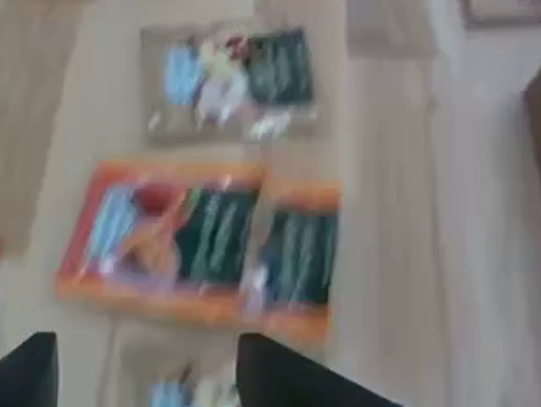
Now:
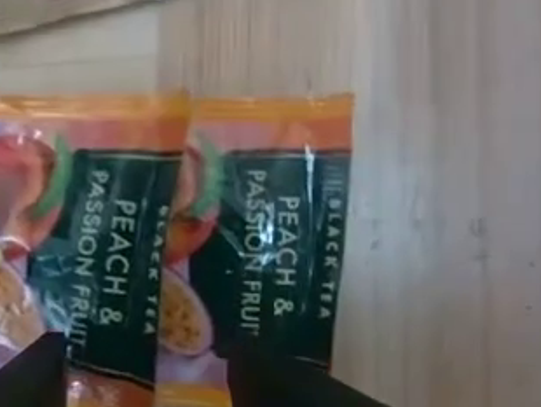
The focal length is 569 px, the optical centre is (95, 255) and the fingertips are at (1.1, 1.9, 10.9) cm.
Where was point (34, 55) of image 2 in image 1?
[179, 153]
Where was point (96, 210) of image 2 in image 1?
[212, 213]
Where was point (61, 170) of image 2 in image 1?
[193, 196]
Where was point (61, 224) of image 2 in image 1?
[192, 219]
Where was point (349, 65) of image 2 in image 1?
[337, 178]
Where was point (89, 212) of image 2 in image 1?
[208, 214]
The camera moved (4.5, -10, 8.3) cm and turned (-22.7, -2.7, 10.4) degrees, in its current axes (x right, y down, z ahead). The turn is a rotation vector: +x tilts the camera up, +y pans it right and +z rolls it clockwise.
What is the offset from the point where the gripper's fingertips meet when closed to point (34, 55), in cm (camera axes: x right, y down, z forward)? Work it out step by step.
Match in image 1: (179, 153)
Lens distortion: small
Corrected for the turn = (179, 153) rotated by (22.7, 2.7, -10.4) degrees = (178, -134)
Shift in y = -134 - 55 = -189 px
Pixels from centre = -134 - 255 = -389 px
Depth = (focal length * move down - pixels from centre * move ahead) / shift = (569 * (-10) - (-389) * 8.3) / (-189) = (-5690 - (-3228.7)) / (-189) = -2461.3 / (-189) = 13.0 cm
Right of the camera = (x - centre x) * depth / focal length = (34 - 95) * 13.0 / 569 = -1.4 cm
Down from the camera = (y - centre y) * depth / focal length = (55 - 255) * 13.0 / 569 = -4.6 cm
Offset = (right, down, depth) - fingertips = (-1.4, -4.6, 13.0) - (1.1, 1.9, 10.9) = (-2.5, -6.5, 2.1) cm
Between the fingers? no
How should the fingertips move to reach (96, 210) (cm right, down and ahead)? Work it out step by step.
Match in image 1: (212, 213)
Lens distortion: small
Corrected for the turn = (212, 213) rotated by (22.7, 2.7, -10.4) degrees = (224, -62)
Shift in y = -62 - 210 = -272 px
Pixels from centre = -62 - 255 = -317 px
Depth = (focal length * move down - pixels from centre * move ahead) / shift = (569 * (-10) - (-317) * 8.3) / (-272) = (-5690 - (-2631.1)) / (-272) = -3058.9 / (-272) = 11.2 cm
Right of the camera = (x - centre x) * depth / focal length = (96 - 95) * 11.2 / 569 = 0.0 cm
Down from the camera = (y - centre y) * depth / focal length = (210 - 255) * 11.2 / 569 = -0.9 cm
Offset = (right, down, depth) - fingertips = (0.0, -0.9, 11.2) - (1.1, 1.9, 10.9) = (-1.1, -2.8, 0.3) cm
Between the fingers? no
